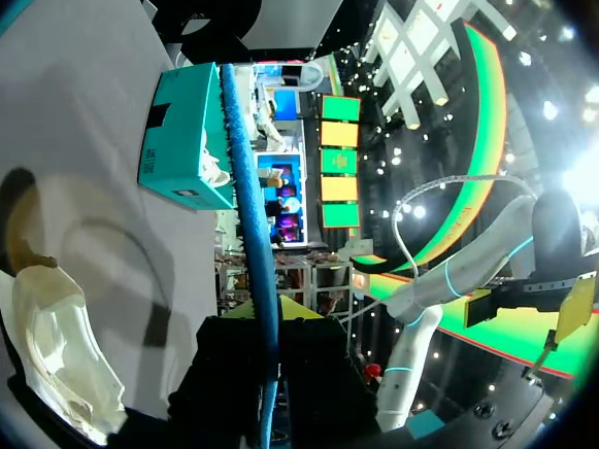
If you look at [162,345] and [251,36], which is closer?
[162,345]

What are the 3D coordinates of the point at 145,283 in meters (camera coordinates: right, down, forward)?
(-0.316, 0.127, 0.360)

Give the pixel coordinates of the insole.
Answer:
(251, 238)

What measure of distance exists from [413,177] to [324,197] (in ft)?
10.035

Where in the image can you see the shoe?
[59, 352]

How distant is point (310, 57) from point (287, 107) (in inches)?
217.22

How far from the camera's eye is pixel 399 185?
225.75 inches

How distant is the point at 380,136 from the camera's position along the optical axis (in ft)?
20.591

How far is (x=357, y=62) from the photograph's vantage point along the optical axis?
6.260 metres

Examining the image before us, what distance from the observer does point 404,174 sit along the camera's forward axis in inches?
216.48

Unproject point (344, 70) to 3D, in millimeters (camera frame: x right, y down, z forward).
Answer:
(1840, -5771, 6632)

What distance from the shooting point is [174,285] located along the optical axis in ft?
1.644

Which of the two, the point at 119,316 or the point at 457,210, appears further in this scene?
the point at 457,210

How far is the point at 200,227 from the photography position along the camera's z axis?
2.452 feet

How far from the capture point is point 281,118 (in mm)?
6594

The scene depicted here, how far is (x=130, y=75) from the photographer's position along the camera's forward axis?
0.801ft

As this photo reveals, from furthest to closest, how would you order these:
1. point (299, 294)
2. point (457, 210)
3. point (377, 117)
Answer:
1. point (377, 117)
2. point (457, 210)
3. point (299, 294)

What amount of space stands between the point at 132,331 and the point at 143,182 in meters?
0.292

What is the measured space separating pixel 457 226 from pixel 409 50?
443.0 centimetres
